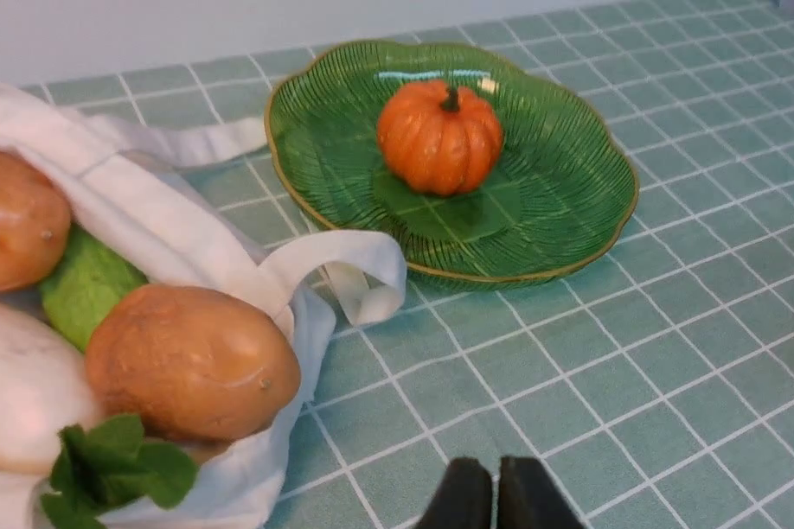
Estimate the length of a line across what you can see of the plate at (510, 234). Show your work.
Physical size ≈ 24.1 cm
Edge pixels: (282, 82), (613, 242)
Apparent size = √((613 - 282)² + (242 - 82)²) = 368 px
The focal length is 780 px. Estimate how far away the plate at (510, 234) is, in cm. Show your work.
Distance from the camera = focal length · physical size / apparent size = 780 · 24.1 / 368 = 51.1 cm
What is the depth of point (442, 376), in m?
0.433
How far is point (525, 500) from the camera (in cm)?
9.9
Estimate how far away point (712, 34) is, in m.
0.809
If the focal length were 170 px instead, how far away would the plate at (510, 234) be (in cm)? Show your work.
Distance from the camera = focal length · physical size / apparent size = 170 · 24.1 / 368 = 11.1 cm
